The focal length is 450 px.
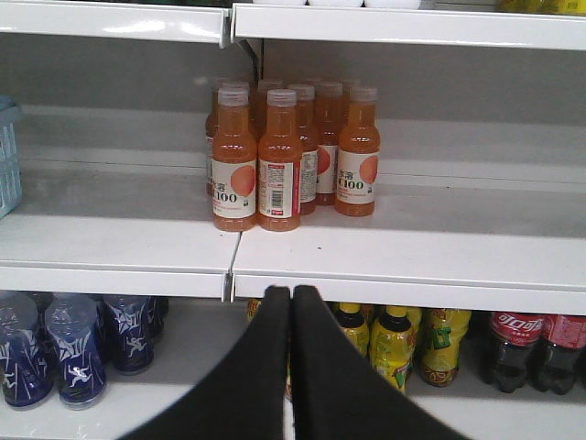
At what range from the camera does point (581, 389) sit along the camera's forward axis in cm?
79.3

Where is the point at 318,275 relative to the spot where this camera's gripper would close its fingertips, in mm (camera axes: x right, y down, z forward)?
(33, 56, 437)

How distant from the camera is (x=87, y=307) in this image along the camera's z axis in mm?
685

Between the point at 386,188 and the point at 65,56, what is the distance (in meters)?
0.62

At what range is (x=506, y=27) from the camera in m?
0.43

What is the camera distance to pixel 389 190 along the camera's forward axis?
831 mm

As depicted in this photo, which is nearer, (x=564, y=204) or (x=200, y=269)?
(x=200, y=269)

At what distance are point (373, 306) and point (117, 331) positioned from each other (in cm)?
42.3

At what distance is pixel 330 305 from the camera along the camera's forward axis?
0.70 metres

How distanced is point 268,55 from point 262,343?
76.9 cm

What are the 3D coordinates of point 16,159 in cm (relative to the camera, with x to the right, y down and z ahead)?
(-40.7, -7.0, 68.0)

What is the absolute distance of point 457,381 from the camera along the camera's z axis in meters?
0.80

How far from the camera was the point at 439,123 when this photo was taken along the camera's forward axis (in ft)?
2.70

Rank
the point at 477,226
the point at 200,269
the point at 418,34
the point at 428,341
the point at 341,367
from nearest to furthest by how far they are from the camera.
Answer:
the point at 341,367 < the point at 418,34 < the point at 200,269 < the point at 477,226 < the point at 428,341

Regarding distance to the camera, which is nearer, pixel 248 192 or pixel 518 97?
pixel 248 192

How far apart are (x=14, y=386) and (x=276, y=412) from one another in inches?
31.51

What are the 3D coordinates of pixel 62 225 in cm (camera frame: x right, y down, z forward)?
(-32.5, 2.9, 65.1)

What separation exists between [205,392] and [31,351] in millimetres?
760

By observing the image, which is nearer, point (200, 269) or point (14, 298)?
point (200, 269)

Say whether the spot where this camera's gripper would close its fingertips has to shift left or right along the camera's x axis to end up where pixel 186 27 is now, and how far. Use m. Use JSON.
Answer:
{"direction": "left", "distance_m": 0.102}

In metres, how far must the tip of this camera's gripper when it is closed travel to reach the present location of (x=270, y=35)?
0.38

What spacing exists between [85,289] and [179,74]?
0.42 m

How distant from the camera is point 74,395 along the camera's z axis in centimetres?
70.8

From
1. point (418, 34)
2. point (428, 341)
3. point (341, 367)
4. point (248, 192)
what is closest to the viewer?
point (341, 367)

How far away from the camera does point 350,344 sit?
86 mm

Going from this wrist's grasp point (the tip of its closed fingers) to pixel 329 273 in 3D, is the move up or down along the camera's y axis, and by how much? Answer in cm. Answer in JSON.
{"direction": "down", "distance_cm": 5.4}

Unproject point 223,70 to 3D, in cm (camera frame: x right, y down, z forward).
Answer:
(-11.8, -24.0, 80.2)
